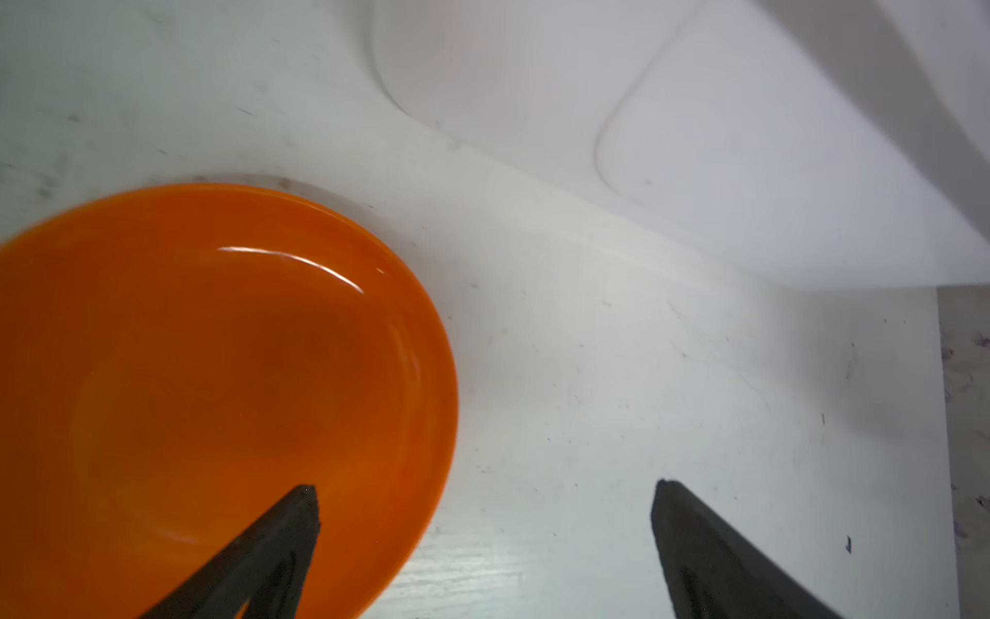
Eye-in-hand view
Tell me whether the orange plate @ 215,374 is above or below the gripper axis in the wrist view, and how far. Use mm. Measured in the wrist cam image, the orange plate @ 215,374's vertical distance from the end effector's aim line is 11 mm up.
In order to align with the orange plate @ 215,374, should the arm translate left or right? Relative to my fingers, the orange plate @ 215,374 is on my left.
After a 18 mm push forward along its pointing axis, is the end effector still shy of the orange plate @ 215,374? Yes.
